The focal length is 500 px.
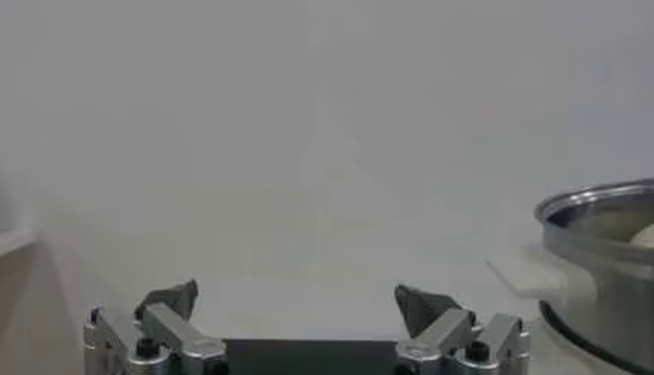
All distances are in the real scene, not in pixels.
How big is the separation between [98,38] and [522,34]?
0.57 meters

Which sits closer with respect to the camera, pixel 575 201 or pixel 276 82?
pixel 575 201

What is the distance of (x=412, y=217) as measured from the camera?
693mm

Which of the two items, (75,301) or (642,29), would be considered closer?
(642,29)

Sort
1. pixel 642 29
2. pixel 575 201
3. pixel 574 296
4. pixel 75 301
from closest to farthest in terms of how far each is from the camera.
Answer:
pixel 574 296 < pixel 575 201 < pixel 642 29 < pixel 75 301

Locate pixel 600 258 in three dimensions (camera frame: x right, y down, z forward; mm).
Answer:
(161, 42, 313)

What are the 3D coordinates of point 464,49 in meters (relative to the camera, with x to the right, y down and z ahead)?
(0.177, -0.179, 0.660)

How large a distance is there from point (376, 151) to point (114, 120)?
1.204 ft

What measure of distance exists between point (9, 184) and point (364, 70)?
0.54 m

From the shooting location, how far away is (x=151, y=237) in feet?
2.31

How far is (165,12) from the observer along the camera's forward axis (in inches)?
25.82

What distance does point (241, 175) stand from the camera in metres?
0.69

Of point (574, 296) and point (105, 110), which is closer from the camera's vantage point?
point (574, 296)

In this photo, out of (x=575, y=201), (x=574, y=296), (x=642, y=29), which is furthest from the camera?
(x=642, y=29)

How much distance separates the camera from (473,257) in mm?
700

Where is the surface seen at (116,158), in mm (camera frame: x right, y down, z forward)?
(-300, -41, 687)

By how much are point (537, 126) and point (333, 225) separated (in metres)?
0.29

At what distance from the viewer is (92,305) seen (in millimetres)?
722

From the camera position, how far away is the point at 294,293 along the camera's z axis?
2.333 ft

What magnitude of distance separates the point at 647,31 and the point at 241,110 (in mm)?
526

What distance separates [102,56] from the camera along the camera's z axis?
2.182 ft

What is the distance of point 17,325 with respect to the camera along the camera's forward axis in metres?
0.73

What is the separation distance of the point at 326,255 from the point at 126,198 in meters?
0.30
